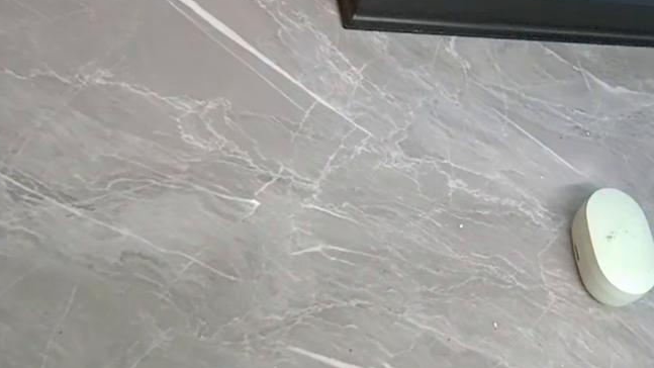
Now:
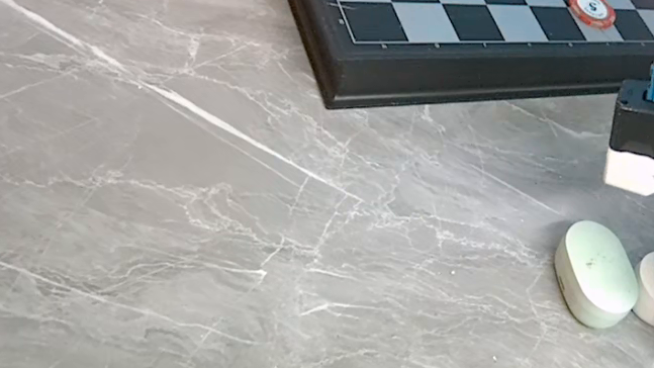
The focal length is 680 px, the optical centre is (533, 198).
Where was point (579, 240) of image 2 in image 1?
[602, 208]
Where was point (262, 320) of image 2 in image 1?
[249, 256]
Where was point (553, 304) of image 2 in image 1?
[564, 273]
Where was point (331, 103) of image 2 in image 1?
[348, 22]
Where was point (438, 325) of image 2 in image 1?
[439, 281]
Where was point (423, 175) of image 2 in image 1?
[440, 114]
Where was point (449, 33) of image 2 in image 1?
out of view
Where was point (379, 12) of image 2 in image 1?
out of view
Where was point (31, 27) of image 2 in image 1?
out of view
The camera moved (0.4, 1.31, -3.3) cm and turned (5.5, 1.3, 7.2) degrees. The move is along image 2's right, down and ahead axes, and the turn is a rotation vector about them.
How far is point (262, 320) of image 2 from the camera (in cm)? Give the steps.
In image 1: (249, 256)
Lens distortion: small, but non-square pixels can throw off triangulation
Estimated depth ≈ 32.6 cm
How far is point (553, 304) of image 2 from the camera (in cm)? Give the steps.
In image 1: (564, 273)
Lens distortion: small, but non-square pixels can throw off triangulation
Estimated depth ≈ 39.7 cm
